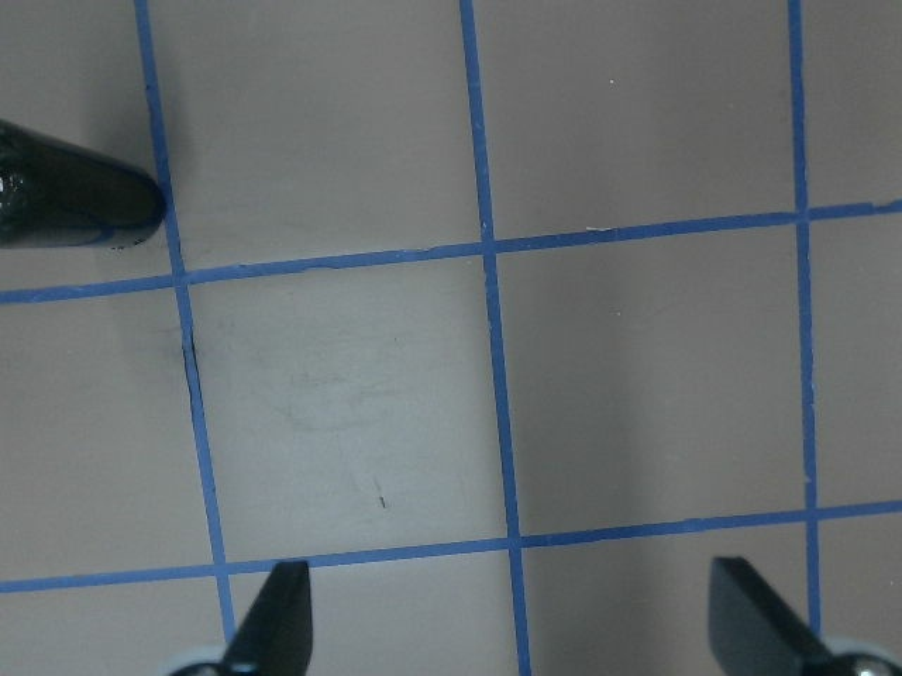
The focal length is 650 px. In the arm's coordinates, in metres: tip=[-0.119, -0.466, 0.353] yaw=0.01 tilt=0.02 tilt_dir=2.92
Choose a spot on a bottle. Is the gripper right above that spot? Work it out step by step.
Bottle: at (66, 196)
Going straight down, the gripper lands at: (478, 367)
Gap right in the image: about -0.243 m
Gap up in the image: about 0.119 m
Image right, in the arm's axes = (cos(yaw), sin(yaw)) = (cos(0.01), sin(0.01)) = (1.000, 0.010)
Image up, in the arm's axes = (-sin(yaw), cos(yaw)) = (-0.010, 1.000)
Move = gap right * image right + gap up * image up = -0.243 * (1.000, 0.010) + 0.119 * (-0.010, 1.000) = (-0.244, 0.117) m
Goal = tip + move = (-0.119, -0.466) + (-0.244, 0.117) = (-0.363, -0.349) m
Length of the move = sqrt((-0.244)^2 + 0.117^2) = 0.271 m
Lined up (within 0.02 m)? 0.271 >= 0.02, so no
